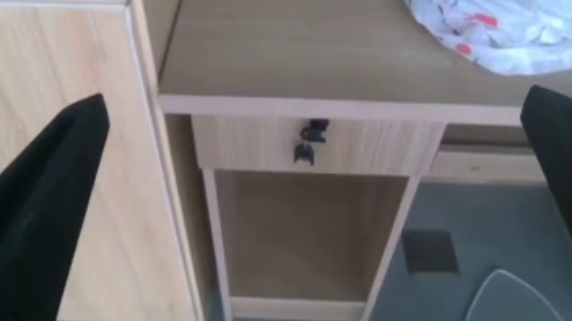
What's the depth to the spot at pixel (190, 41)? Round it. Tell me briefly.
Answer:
56 centimetres from the camera.
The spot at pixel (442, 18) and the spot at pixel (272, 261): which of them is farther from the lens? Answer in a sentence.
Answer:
The spot at pixel (272, 261) is the farther one.
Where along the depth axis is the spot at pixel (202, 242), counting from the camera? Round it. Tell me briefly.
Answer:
Somewhere near 83 centimetres.
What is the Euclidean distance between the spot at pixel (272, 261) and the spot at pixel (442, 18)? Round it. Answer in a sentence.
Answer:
They're about 58 centimetres apart.
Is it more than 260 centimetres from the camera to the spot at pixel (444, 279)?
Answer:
No
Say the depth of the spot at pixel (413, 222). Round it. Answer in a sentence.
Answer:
It's 115 centimetres away.
